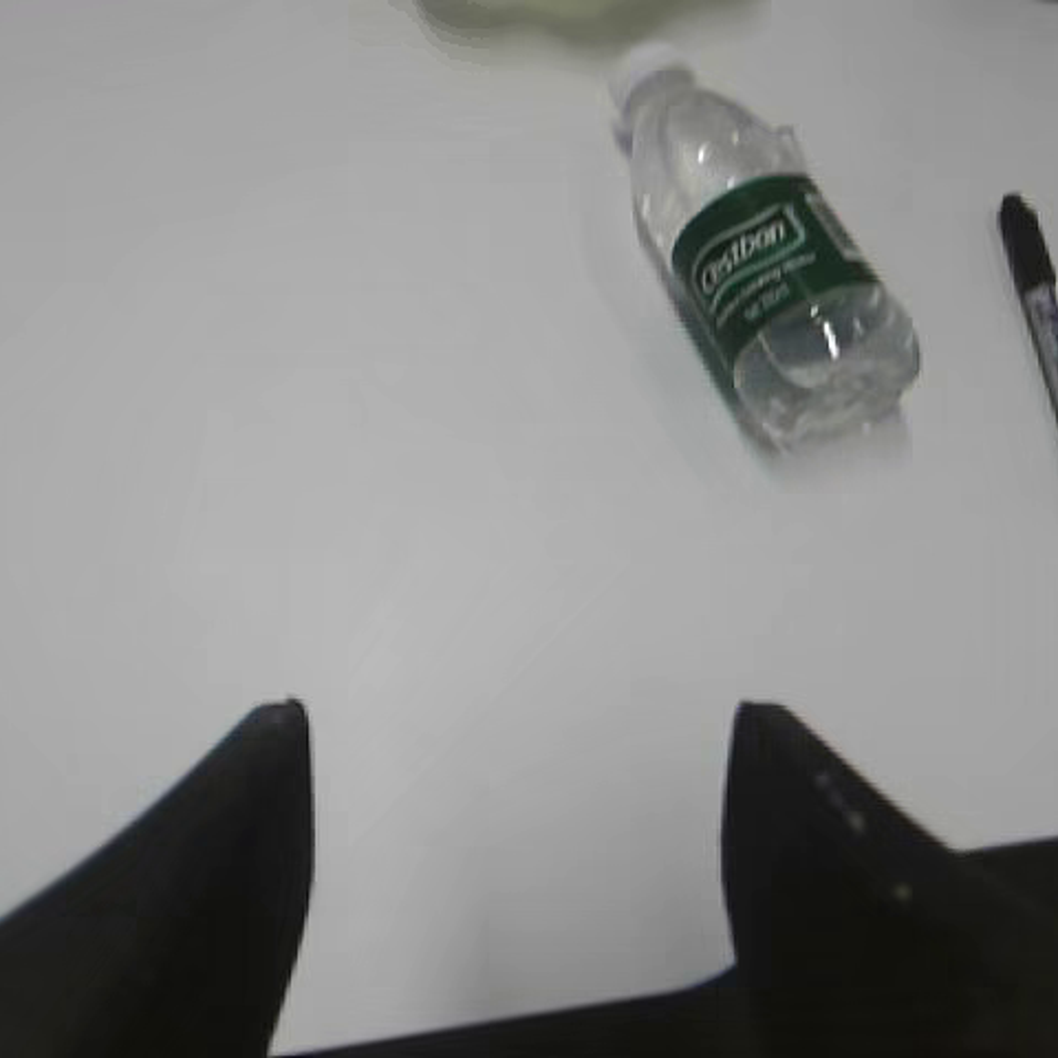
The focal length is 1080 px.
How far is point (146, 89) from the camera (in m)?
0.480
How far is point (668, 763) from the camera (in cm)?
33.1
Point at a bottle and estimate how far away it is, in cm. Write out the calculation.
Pixel: (814, 342)
Edges: (672, 281), (820, 198)
Apparent span = sqrt((820 - 672)^2 + (281 - 198)^2) = 170 px
Real span: about 5.7 cm
Depth = focal length * real span / apparent span = 1080 * 5.7 / 170 = 36.2 cm
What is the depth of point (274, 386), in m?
0.401
